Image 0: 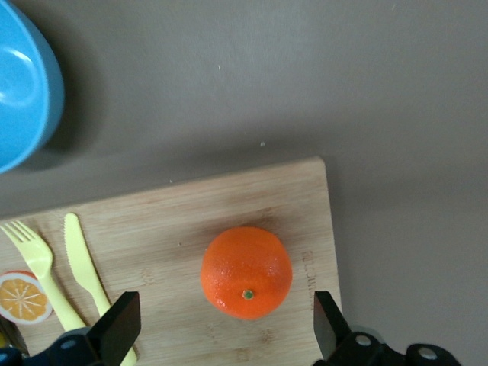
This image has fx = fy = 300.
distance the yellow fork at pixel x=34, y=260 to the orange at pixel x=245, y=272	0.198 m
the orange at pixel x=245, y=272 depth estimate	0.220 m
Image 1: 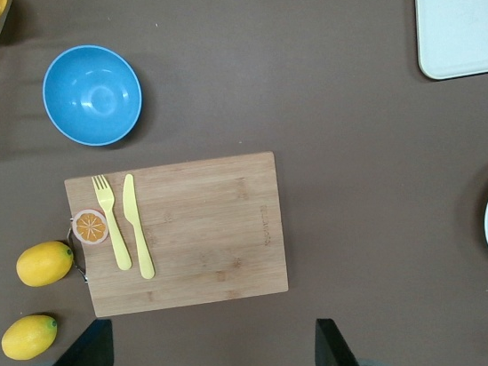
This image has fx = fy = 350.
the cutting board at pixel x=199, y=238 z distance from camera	0.555 m
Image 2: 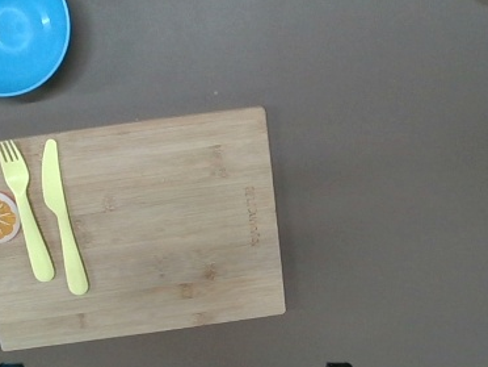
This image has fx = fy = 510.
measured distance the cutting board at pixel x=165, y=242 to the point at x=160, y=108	0.146 m
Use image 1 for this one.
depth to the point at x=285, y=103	0.545 m
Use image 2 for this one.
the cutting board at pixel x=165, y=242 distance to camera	0.558 m
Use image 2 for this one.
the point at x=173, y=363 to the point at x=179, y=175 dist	0.230 m
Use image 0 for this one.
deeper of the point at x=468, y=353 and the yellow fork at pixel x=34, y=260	the point at x=468, y=353
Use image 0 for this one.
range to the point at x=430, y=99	0.250 m
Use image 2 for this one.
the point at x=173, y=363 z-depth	0.601 m
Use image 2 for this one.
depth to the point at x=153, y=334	0.590 m
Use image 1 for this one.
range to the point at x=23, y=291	0.561 m
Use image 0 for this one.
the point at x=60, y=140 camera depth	0.254 m
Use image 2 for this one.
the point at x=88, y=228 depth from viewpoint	0.544 m
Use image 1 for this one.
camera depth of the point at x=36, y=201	0.541 m
